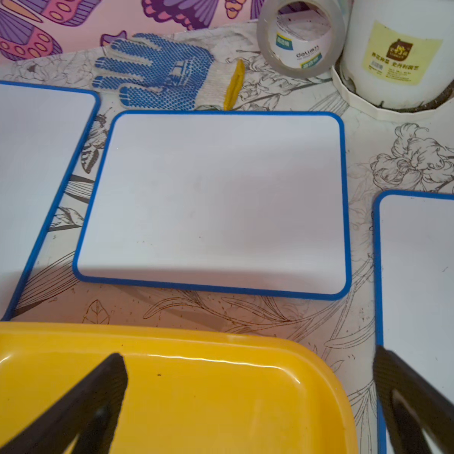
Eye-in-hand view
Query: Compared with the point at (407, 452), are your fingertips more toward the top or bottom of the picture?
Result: top
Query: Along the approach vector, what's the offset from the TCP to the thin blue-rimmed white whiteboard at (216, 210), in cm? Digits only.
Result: 21
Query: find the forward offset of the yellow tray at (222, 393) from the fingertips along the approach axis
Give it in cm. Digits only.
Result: 8
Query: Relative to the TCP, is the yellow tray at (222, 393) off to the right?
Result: no
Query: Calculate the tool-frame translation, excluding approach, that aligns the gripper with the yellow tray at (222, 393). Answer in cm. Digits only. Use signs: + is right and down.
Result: [-3, 15]
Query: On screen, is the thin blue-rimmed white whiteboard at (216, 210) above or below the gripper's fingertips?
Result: above
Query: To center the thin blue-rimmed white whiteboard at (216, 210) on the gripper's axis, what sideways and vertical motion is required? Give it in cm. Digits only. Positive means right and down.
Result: [-4, 3]
